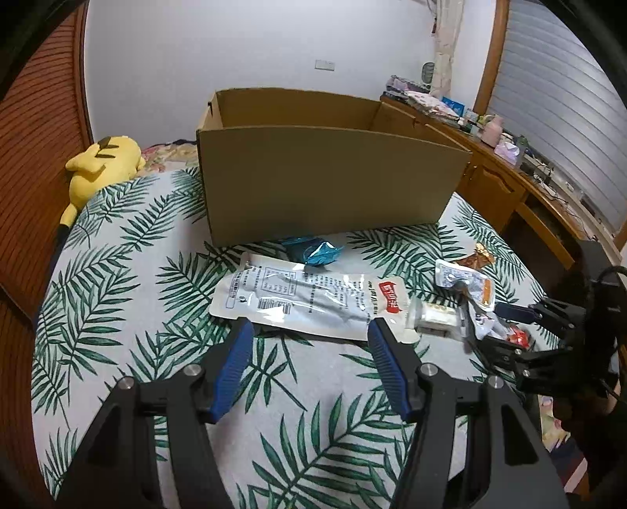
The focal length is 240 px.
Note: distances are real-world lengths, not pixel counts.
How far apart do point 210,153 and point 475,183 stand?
1.530m

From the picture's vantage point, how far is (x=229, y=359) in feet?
0.271

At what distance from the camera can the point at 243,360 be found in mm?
97

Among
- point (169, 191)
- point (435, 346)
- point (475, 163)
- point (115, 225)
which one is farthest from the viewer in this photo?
point (475, 163)

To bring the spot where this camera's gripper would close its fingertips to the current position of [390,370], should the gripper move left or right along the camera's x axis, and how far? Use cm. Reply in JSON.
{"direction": "right", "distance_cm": 2.9}

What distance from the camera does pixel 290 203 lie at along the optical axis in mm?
216

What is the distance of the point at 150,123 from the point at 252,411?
6.763 ft

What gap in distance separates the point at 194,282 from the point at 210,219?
0.058m

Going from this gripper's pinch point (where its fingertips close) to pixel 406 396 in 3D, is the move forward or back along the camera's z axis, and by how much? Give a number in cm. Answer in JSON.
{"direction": "back", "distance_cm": 6.9}

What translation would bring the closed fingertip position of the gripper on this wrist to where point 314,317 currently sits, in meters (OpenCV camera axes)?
(0.003, 0.010, 0.051)

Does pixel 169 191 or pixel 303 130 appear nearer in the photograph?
pixel 303 130

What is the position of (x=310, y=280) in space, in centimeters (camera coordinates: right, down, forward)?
(-0.1, 1.7, 20.5)

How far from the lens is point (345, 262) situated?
24.0 centimetres

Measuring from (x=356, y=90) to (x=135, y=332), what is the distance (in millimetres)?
2267

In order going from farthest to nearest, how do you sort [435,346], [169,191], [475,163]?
[475,163] → [169,191] → [435,346]

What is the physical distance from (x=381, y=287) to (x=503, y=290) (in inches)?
7.74

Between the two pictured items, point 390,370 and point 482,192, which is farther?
point 482,192

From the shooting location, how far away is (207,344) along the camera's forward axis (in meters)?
0.162

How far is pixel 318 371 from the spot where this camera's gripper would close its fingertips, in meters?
0.057

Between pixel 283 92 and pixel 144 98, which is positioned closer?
pixel 283 92

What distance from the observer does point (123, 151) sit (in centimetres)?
65.0

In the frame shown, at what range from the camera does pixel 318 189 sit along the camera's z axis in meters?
0.214

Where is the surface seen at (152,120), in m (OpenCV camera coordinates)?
(-1.227, -1.082, 1.320)

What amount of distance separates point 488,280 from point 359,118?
1.150 ft

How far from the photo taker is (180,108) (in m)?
1.358

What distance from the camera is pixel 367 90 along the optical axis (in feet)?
5.660

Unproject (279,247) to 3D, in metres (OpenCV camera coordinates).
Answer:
(-0.032, -0.013, 0.242)
